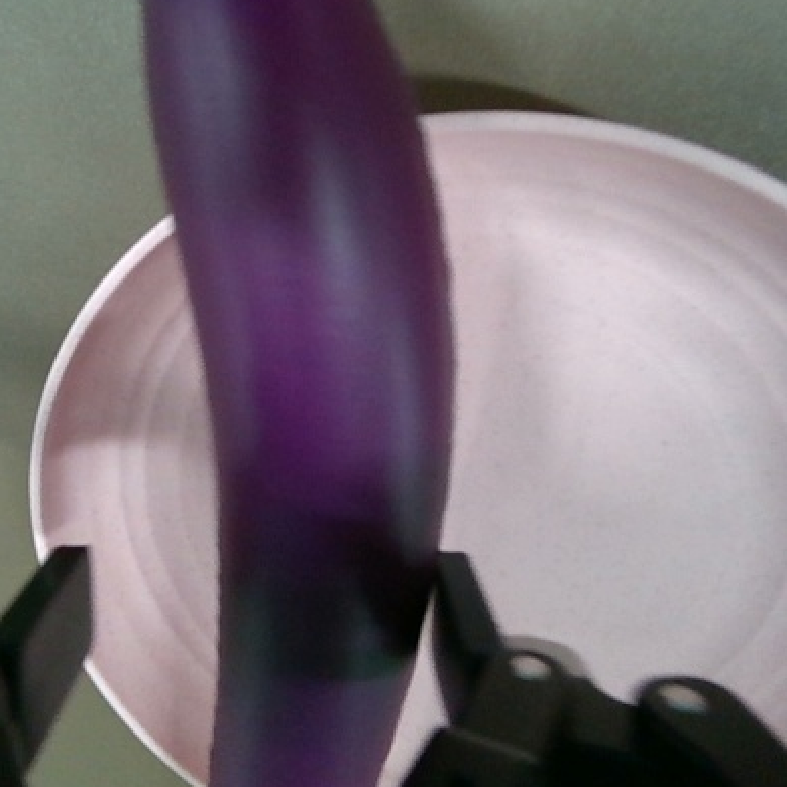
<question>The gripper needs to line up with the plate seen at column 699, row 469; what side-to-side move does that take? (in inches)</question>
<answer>3.7 inches to the right</answer>
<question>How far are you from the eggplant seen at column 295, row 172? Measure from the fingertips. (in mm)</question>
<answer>Approximately 102 millimeters</answer>
